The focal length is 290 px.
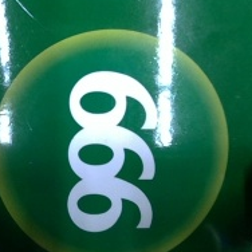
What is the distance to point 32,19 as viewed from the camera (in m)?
0.062

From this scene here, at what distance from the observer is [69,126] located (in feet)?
0.223

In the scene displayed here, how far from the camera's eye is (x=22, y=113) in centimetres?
6.5

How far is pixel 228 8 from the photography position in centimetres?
7.1

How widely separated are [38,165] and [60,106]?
0.015 meters

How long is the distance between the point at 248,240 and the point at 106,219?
39 mm

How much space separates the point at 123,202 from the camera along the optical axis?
0.243 ft

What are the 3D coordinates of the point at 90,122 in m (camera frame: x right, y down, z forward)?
(-0.009, -0.001, 0.069)

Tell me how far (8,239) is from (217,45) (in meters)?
0.069

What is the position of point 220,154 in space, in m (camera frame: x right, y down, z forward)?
(0.023, 0.007, 0.078)

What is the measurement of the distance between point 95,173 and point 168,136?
0.065 feet

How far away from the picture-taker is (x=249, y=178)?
82mm

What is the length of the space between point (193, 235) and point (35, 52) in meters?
0.061

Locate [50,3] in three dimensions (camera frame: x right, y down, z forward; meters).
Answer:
(-0.017, -0.028, 0.062)

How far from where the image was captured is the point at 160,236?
78mm

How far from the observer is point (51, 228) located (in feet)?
0.235

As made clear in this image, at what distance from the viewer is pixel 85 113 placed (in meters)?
0.068
